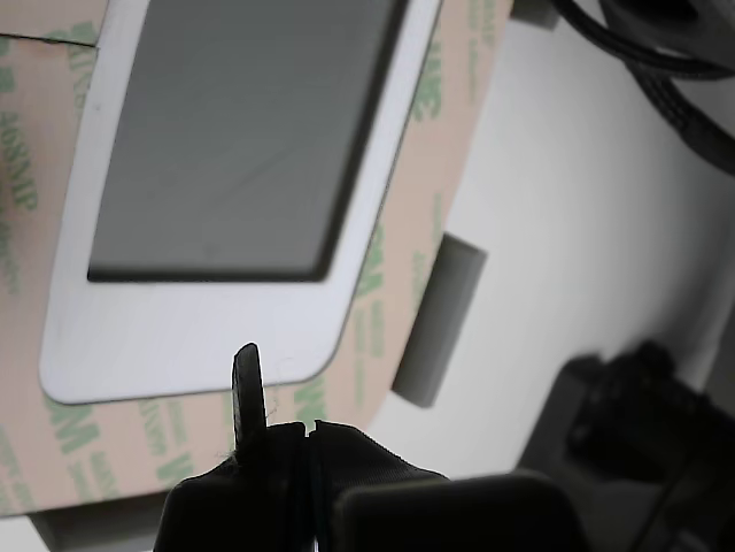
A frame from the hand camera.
- Please determine whether pixel column 270, row 51 is closer to the camera than pixel column 583, row 365.
Options: Yes | No
- Yes
- What's the depth to pixel column 131, row 444?
Options: 7 inches | 5 inches
- 7 inches
- What distance separates pixel column 583, row 365 from pixel column 270, row 51?
Options: 29 inches | 15 inches | 4 inches | 8 inches
- 15 inches
- What's the depth to pixel column 627, row 307?
Options: 63 inches | 20 inches | 36 inches
- 20 inches
